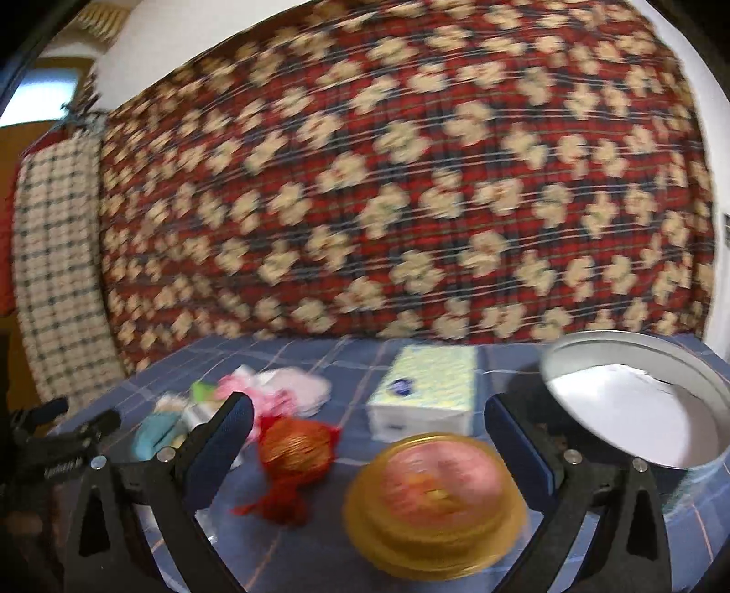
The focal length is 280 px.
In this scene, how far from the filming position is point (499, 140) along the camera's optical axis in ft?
1.10

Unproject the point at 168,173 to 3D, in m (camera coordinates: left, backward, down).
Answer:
(0.476, -0.478, -0.335)

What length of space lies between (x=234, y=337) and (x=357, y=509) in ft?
1.77

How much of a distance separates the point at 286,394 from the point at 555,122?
0.56m

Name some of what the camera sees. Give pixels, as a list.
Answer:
- tin (639,411)

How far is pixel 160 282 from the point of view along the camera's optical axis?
2.062 ft

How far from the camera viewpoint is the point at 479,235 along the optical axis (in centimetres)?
39.8

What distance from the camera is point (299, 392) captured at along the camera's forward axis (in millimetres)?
304

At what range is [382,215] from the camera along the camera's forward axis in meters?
0.41

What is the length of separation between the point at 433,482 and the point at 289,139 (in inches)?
20.13

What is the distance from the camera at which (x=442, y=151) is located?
1.178ft

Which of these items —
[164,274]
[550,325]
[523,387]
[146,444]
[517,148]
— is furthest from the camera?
[164,274]

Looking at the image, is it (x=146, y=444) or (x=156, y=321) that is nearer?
(x=146, y=444)

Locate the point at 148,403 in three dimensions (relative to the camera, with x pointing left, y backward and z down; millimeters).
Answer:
(341, -320, 138)

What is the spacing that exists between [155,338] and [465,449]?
0.88 meters

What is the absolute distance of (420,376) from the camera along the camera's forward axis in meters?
0.27

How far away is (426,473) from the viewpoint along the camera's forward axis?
0.16m

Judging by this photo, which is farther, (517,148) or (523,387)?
(517,148)
